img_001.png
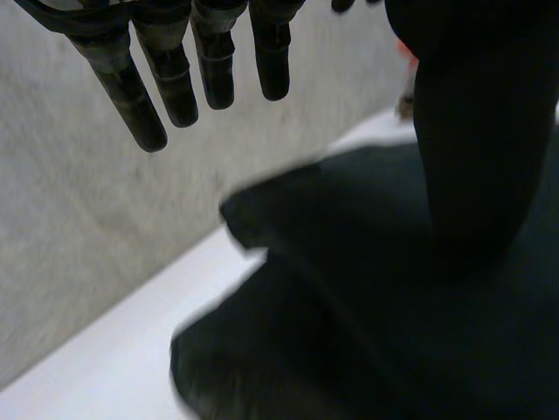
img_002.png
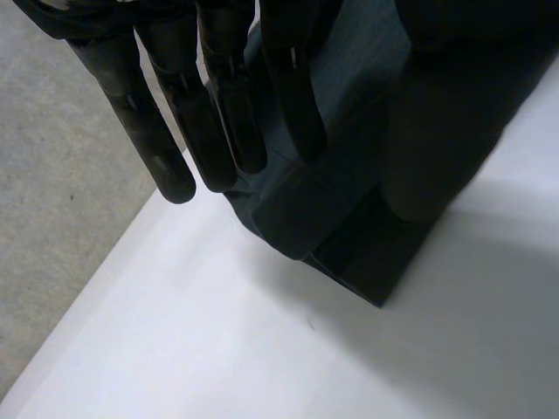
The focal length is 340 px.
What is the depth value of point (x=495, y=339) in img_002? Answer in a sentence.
Point (x=495, y=339) in img_002 is at a depth of 10.6 cm.
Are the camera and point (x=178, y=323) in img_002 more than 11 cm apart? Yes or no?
yes
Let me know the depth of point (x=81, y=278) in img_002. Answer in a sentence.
Point (x=81, y=278) in img_002 appears at a camera distance of 57.6 cm.
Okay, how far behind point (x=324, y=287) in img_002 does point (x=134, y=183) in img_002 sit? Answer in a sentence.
Seen from the camera, point (x=134, y=183) in img_002 lies further off than point (x=324, y=287) in img_002 by about 42.7 cm.
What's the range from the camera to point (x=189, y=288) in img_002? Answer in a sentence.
Point (x=189, y=288) in img_002 appears at a camera distance of 27.4 cm.
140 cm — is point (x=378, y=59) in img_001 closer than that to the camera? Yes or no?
yes
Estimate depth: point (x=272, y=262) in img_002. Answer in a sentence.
Measured from the camera, point (x=272, y=262) in img_002 is 21.3 cm away.
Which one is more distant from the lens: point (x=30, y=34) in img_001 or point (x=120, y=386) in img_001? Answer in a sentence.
Between point (x=30, y=34) in img_001 and point (x=120, y=386) in img_001, the greater distance from the camera belongs to point (x=30, y=34) in img_001.
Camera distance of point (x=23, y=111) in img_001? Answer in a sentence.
As far as I can tell, point (x=23, y=111) in img_001 is 45.6 cm from the camera.
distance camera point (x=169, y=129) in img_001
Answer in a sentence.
The picture puts point (x=169, y=129) in img_001 at a depth of 56.7 cm.
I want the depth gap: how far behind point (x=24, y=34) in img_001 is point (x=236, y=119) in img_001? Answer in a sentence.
Point (x=236, y=119) in img_001 sits deeper in the scene than point (x=24, y=34) in img_001, by 18.4 cm.
